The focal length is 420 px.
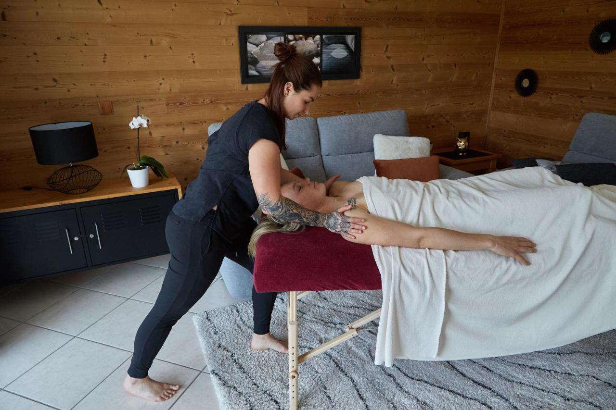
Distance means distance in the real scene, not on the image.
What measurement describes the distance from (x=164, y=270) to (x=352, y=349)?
152 cm

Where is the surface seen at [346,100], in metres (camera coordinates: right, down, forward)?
(0.34, -0.92, 3.67)

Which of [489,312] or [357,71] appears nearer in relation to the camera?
[489,312]

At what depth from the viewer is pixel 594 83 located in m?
3.48

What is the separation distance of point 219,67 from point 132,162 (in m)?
0.95

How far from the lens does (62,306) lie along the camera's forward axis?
98.3 inches

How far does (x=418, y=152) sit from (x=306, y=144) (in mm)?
876

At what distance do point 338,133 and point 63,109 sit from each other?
1.92m

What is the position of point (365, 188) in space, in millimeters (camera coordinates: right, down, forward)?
(253, -75, 1839)

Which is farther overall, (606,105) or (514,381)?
(606,105)

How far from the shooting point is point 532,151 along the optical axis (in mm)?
4102

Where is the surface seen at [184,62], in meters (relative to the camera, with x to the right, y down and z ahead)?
(-0.89, -1.03, 2.98)

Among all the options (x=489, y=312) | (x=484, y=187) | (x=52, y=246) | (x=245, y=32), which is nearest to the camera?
(x=489, y=312)

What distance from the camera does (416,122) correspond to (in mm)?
4094

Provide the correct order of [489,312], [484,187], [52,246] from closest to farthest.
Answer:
1. [489,312]
2. [484,187]
3. [52,246]

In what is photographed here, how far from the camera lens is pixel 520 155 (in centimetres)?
423

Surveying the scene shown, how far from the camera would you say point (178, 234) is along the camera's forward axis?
5.19 ft

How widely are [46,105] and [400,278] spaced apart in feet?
8.29

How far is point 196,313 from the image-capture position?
2391 mm

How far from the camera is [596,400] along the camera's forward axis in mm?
1744

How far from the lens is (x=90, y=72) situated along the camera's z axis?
2752 mm

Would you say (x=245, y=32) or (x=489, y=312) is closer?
(x=489, y=312)

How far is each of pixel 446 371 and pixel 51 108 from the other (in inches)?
111
